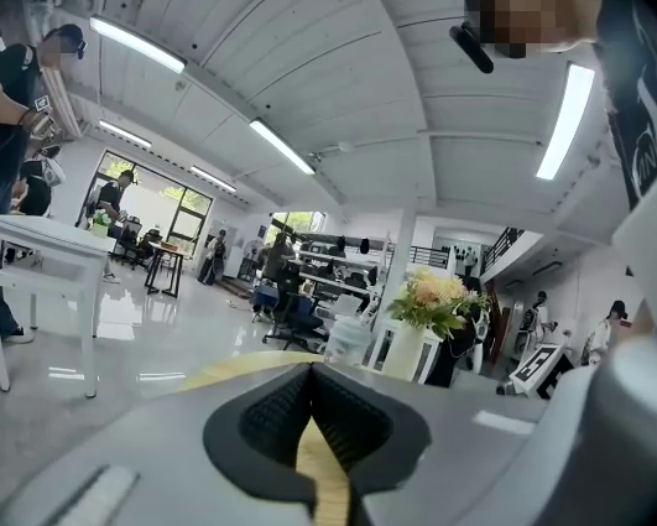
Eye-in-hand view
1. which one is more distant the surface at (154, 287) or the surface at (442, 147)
the surface at (154, 287)
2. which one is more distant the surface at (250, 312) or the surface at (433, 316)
the surface at (250, 312)
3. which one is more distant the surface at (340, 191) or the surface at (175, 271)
the surface at (340, 191)
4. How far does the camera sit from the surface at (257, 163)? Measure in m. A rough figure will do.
approximately 3.6 metres
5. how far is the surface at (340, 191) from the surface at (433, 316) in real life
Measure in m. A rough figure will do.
approximately 4.1 metres
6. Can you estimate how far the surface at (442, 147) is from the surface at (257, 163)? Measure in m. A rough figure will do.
approximately 3.4 metres
